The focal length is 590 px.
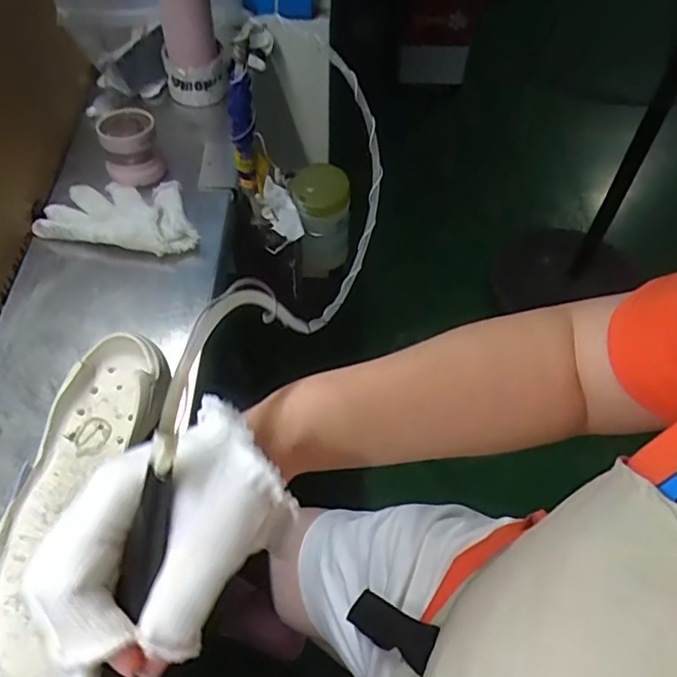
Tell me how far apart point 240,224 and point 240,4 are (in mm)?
376

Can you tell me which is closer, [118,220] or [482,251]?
[118,220]

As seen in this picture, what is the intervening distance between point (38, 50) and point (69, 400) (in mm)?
449

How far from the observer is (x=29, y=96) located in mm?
683

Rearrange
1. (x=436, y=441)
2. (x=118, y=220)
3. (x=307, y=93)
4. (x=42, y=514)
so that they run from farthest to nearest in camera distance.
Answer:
1. (x=307, y=93)
2. (x=118, y=220)
3. (x=42, y=514)
4. (x=436, y=441)

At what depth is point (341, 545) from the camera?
60.0 cm

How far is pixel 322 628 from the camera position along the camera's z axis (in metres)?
0.599

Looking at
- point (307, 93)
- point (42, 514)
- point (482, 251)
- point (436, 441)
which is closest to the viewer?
point (436, 441)

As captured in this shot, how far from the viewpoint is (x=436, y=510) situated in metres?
0.585

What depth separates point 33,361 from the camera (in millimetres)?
576

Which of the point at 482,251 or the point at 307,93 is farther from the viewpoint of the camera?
the point at 482,251

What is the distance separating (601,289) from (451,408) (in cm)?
159.8

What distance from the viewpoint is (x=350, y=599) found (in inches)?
21.94

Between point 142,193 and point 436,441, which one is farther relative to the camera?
point 142,193

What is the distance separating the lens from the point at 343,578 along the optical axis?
22.54 inches

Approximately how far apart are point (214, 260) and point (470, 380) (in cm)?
41.4

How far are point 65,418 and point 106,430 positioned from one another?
0.130 ft

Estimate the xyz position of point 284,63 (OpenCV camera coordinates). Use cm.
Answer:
(-9.3, -47.5, 101.6)

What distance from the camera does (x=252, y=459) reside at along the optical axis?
242mm

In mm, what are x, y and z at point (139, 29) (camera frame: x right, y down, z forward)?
(-289, -449, 856)

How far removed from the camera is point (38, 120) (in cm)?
69.7

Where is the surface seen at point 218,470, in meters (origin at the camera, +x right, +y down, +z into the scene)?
(-0.050, 0.055, 0.247)

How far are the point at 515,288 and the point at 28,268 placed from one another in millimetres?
1337
